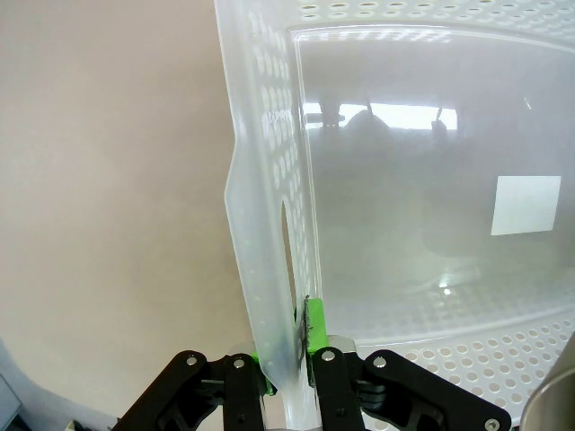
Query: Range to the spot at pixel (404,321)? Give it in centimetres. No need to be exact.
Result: It's 19 cm away.
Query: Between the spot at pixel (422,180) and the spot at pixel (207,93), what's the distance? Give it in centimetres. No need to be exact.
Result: Straight line: 12 cm.
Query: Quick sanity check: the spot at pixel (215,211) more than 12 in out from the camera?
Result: no
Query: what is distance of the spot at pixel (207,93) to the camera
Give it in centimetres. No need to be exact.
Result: Maybe 15 cm.
